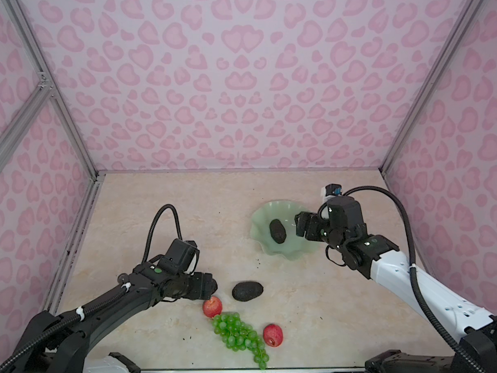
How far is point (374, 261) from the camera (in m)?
0.57
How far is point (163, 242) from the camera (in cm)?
69.0
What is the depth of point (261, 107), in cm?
105.6
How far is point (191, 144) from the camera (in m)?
1.17
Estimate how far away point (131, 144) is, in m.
1.17
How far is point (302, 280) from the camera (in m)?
0.94
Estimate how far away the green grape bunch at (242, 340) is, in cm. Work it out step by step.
Real span: about 17.2 cm
Endpoints: (218, 314), (265, 365)
Span in the image = sqrt((265 - 218)^2 + (365 - 314)^2) = 69 px
Focal length: about 310 px
Depth = focal length * real span / span in the image = 310 * 17.2 / 69 = 77.3 cm
